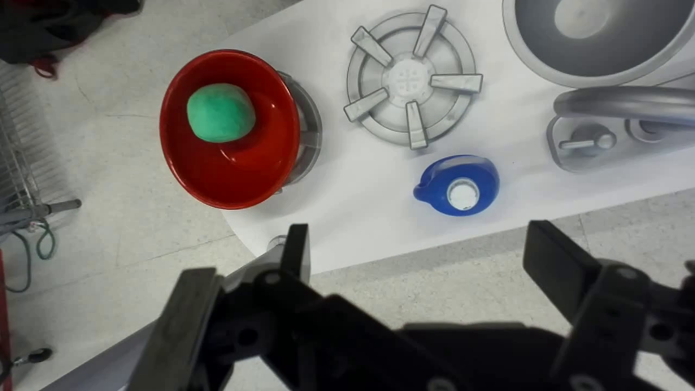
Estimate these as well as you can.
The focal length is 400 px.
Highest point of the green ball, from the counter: 7.9 cm
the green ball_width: 6.5 cm
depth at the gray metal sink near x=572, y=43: 38.5 cm
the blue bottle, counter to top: 12.7 cm
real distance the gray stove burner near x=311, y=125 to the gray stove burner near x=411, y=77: 12.1 cm
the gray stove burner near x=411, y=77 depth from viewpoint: 39.7 cm
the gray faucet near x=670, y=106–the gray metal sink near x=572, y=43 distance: 19.8 cm
